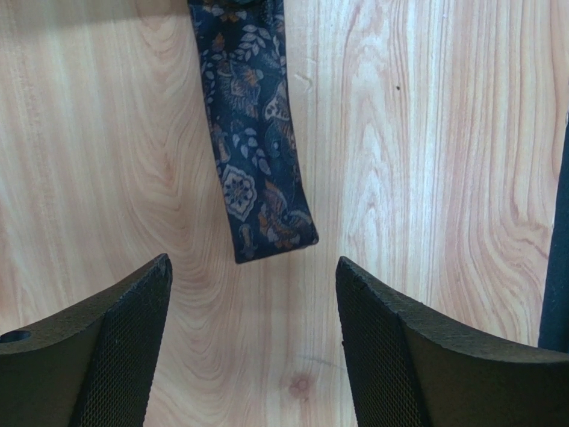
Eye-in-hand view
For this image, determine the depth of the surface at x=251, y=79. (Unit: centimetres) approx. 15 centimetres
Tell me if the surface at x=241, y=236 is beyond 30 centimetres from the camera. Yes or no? no
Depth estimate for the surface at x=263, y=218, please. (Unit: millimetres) approx. 154 millimetres
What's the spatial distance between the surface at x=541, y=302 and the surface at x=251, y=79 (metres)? approx. 0.17 metres
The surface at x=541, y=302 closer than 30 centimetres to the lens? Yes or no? yes
